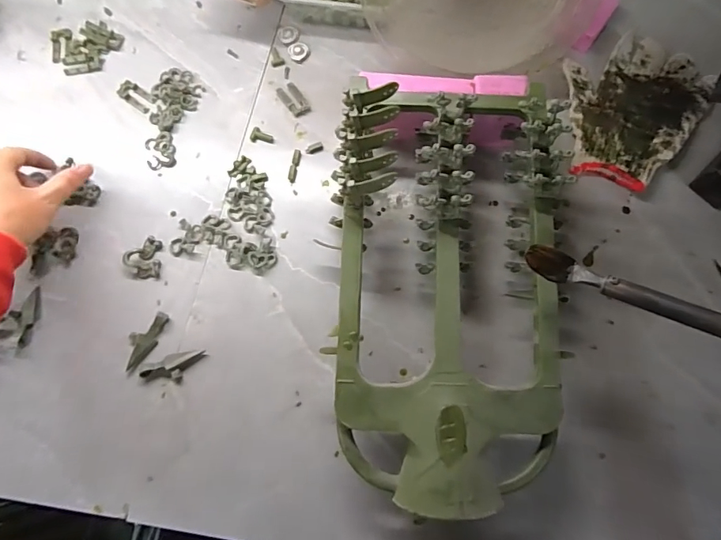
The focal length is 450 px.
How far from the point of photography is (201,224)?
0.460 metres

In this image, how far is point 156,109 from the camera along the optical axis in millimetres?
499

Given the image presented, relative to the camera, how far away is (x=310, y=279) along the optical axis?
0.445 metres

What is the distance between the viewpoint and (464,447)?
1.077 feet

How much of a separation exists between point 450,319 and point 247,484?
0.219m

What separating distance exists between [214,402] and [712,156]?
562mm

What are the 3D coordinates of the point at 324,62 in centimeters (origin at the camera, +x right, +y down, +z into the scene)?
(-4.0, -23.8, 51.3)

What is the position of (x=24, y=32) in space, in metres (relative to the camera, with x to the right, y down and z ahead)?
(-0.377, -0.270, 0.534)

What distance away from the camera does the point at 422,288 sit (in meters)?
0.434

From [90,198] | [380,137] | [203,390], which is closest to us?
[380,137]

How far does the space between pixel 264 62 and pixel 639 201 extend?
0.435m

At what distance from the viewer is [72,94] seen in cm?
51.0

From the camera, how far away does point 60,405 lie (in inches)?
16.83

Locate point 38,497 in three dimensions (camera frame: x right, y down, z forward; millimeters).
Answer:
(-261, 185, 406)

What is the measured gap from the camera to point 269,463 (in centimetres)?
40.1

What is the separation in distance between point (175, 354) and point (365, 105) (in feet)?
0.908

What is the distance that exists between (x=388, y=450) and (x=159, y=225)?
30.5cm

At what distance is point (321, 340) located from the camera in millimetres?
428

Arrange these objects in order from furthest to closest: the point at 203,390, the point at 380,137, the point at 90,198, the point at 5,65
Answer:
1. the point at 5,65
2. the point at 90,198
3. the point at 203,390
4. the point at 380,137

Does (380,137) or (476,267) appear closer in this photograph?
(380,137)

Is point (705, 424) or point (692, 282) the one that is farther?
point (692, 282)

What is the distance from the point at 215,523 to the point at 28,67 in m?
0.513

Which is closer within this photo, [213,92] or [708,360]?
[708,360]
